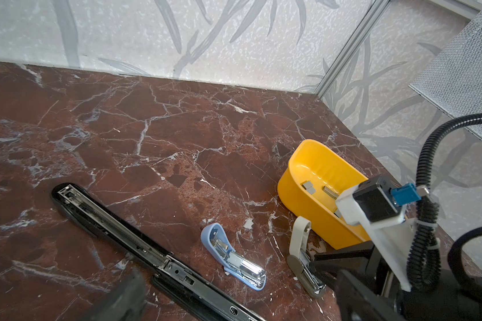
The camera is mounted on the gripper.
Within the frame, could more equal-width items be lined up side by side to the right of the long black stapler seen at (131, 235) than to its left?
yes
If tape were laid horizontally from the left edge of the picture, which would it reach only using more tape, the small blue stapler seen at (231, 264) or the long black stapler seen at (131, 235)?
the small blue stapler
